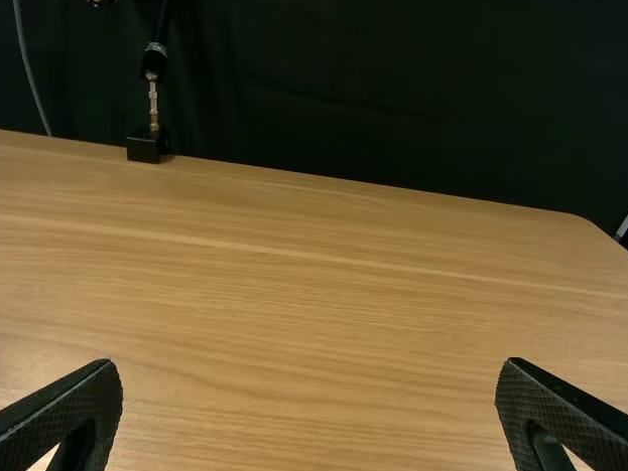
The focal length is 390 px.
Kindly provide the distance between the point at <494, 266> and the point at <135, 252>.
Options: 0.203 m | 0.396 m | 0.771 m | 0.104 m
0.396 m
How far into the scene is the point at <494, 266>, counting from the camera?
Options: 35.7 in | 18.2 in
18.2 in
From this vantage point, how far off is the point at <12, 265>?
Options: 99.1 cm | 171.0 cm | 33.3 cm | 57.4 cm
33.3 cm
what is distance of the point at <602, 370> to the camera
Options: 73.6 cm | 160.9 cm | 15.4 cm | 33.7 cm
33.7 cm
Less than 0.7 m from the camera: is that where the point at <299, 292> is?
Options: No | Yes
Yes
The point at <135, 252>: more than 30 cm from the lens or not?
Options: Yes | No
Yes
